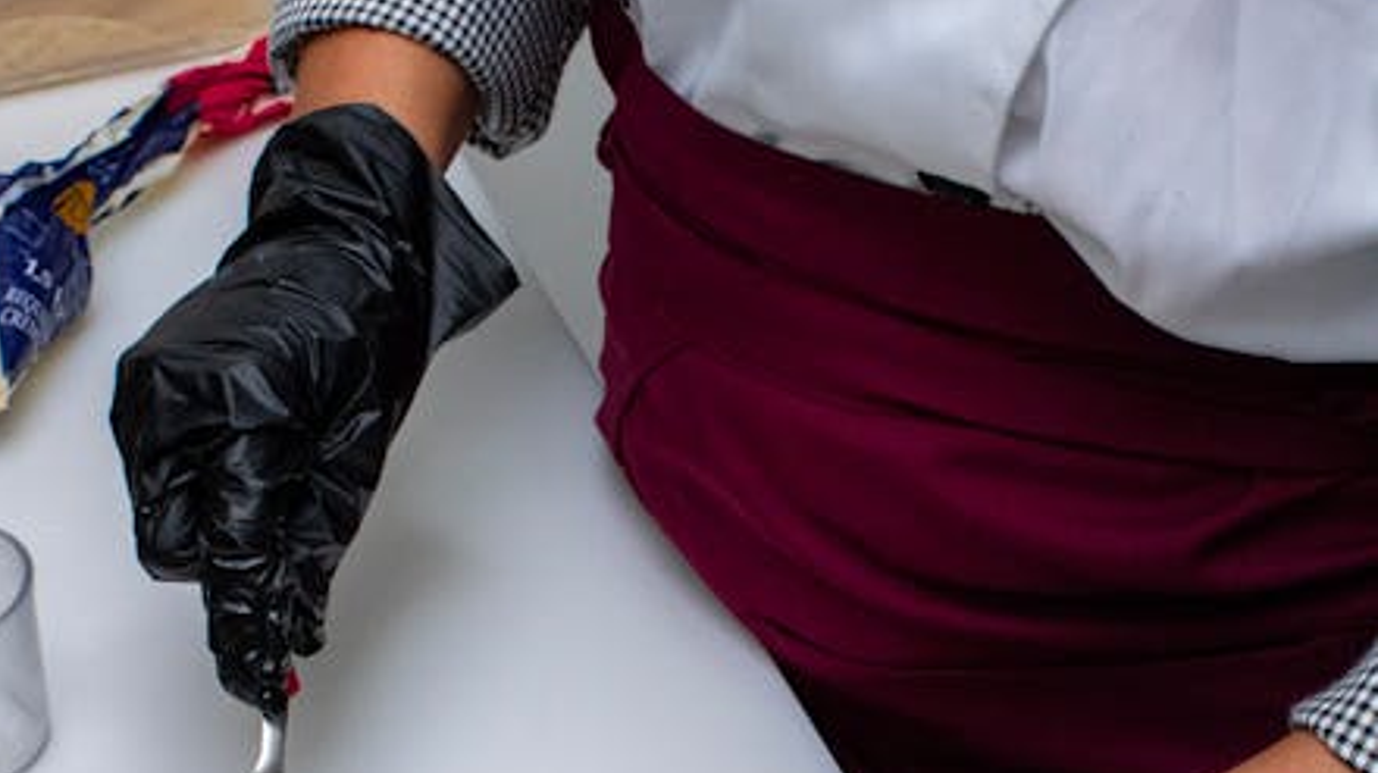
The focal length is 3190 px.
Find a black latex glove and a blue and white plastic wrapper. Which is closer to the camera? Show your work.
Black latex glove: pixel (295, 383), depth: about 97.5 cm
Blue and white plastic wrapper: pixel (57, 214), depth: about 115.6 cm
Comparison: 97.5 < 115.6
Closer: black latex glove
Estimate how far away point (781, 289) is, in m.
0.976
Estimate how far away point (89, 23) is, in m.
1.326
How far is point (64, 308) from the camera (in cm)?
114.5
